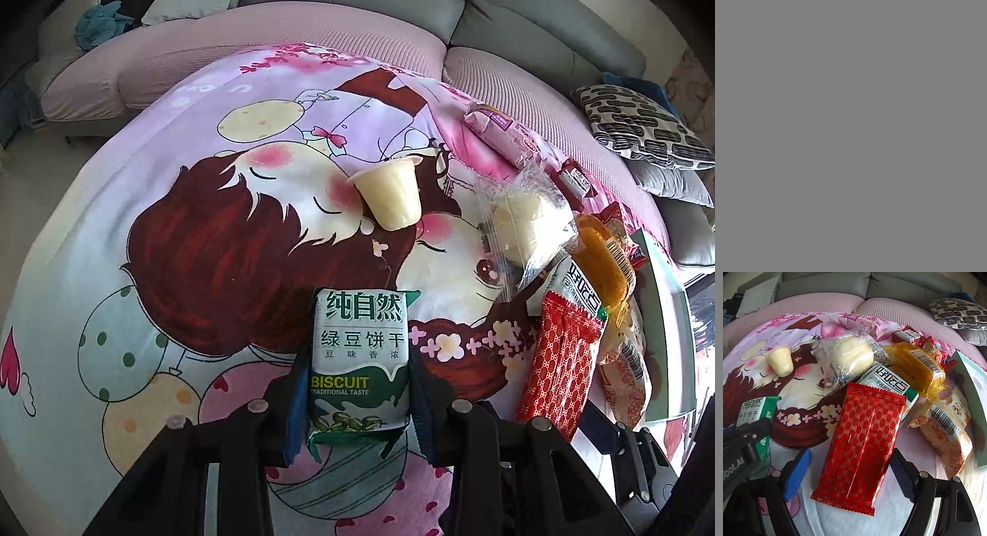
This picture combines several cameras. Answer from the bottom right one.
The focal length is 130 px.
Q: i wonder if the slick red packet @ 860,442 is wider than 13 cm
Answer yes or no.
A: no
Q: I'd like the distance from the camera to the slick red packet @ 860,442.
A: 4.1 in
